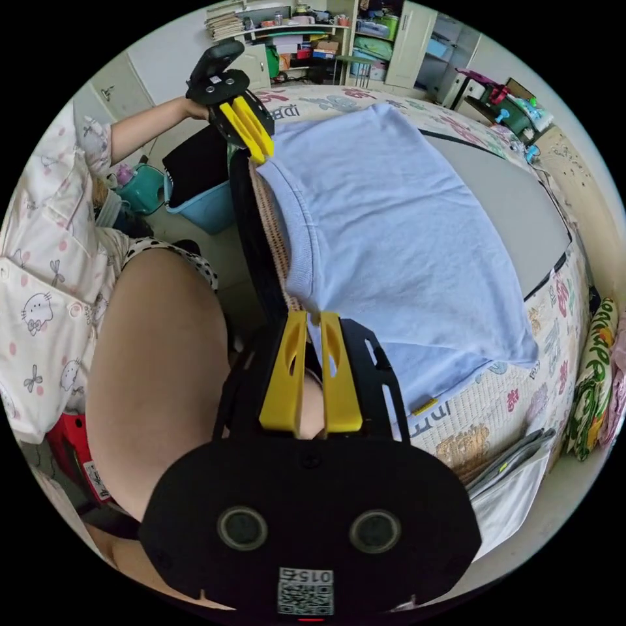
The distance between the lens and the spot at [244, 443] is 1.9 in.
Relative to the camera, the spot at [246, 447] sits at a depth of 1.9 in.
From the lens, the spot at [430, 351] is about 10.5 in away.
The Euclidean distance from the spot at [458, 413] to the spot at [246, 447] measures 16.8 in.
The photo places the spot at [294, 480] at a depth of 1.6 in.
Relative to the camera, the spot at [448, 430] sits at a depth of 10.7 in.
